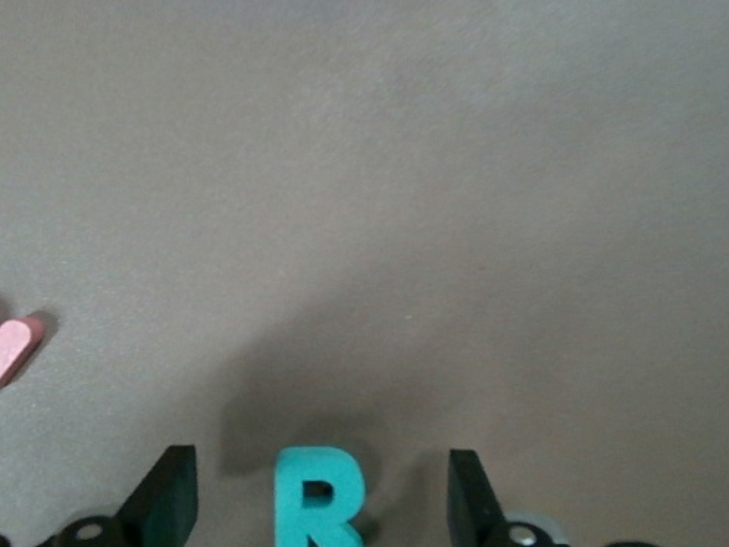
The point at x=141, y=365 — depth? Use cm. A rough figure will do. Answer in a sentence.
The depth at the point at x=141, y=365 is 16 centimetres.

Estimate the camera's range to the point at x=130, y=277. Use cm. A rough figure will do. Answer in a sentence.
Seen from the camera, the point at x=130, y=277 lies at a depth of 16 centimetres.

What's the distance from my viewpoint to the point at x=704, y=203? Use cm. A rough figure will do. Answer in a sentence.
The z-distance from the camera to the point at x=704, y=203 is 17 centimetres.

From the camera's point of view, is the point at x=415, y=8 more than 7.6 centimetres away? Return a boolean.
True

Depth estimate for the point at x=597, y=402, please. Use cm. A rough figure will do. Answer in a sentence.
The point at x=597, y=402 has a depth from the camera of 17 centimetres.

